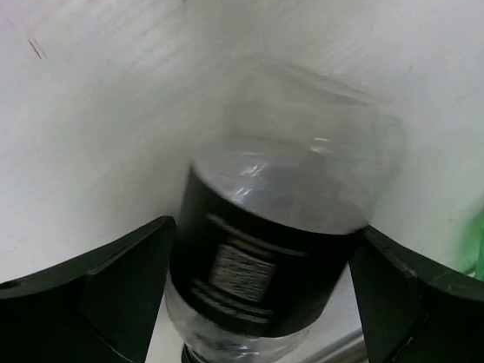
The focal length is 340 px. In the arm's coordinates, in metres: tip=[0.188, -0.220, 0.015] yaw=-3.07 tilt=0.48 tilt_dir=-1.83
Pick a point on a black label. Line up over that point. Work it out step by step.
Black label: pixel (261, 277)
Spot straight below the gripper: (259, 225)
Offset right in the image ~ -0.005 m
Offset up in the image ~ 0.005 m, ignoring height (the point only appears below the landing spot because of the viewpoint)
Image right, in the arm's axes = (cos(yaw), sin(yaw)) = (cos(-3.07), sin(-3.07)) = (-0.997, -0.072)
Image up, in the arm's axes = (-sin(yaw), cos(yaw)) = (0.072, -0.997)
Move = offset right * image right + offset up * image up = -0.005 * (-0.997, -0.072) + 0.005 * (0.072, -0.997) = (0.005, -0.005) m
New position = tip + move = (0.188, -0.220) + (0.005, -0.005) = (0.193, -0.225) m
Distance to move = sqrt(0.005**2 + (-0.005)**2) = 0.007 m
Lined up to begin with (within 0.02 m)? 0.007 < 0.02, so yes
